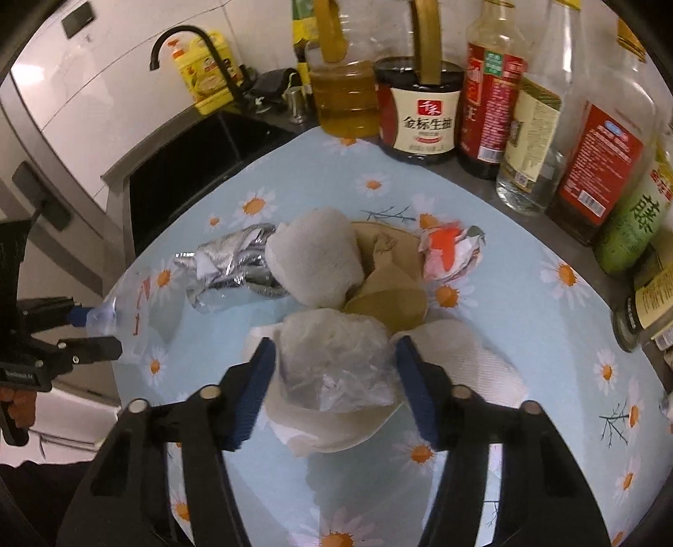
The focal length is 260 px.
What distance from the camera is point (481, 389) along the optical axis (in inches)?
4.57

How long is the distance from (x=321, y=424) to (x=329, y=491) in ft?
0.215

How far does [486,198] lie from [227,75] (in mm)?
612

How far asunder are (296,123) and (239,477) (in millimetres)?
467

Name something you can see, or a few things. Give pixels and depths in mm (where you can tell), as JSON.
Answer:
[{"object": "clear plastic wad", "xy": [337, 366]}, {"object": "black tap", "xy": [221, 64]}, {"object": "white wad", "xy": [320, 261], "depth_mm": 136}]

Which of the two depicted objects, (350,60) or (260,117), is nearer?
(350,60)

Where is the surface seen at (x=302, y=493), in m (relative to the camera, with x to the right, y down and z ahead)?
(-0.021, 0.146, 0.131)

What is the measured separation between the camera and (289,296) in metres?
0.209

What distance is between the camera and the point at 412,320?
0.458 feet

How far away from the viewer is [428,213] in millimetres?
228

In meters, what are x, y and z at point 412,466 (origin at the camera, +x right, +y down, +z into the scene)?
(0.051, 0.122, 0.130)

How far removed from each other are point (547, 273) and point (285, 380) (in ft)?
0.754

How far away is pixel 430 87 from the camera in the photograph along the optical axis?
0.591 ft

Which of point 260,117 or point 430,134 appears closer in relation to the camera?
point 430,134

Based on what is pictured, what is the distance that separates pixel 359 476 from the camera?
0.435 ft

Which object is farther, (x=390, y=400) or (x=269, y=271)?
(x=269, y=271)

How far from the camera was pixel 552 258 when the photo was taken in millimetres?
179

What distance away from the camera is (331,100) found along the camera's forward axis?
0.916 ft
